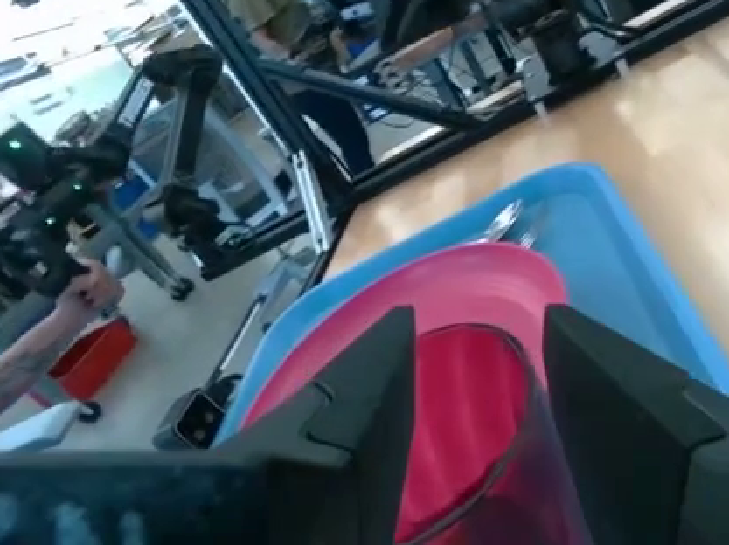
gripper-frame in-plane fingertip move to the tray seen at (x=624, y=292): 11.1cm to the right and 10.8cm down
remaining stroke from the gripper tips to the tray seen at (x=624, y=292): 23.0cm
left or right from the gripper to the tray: Right
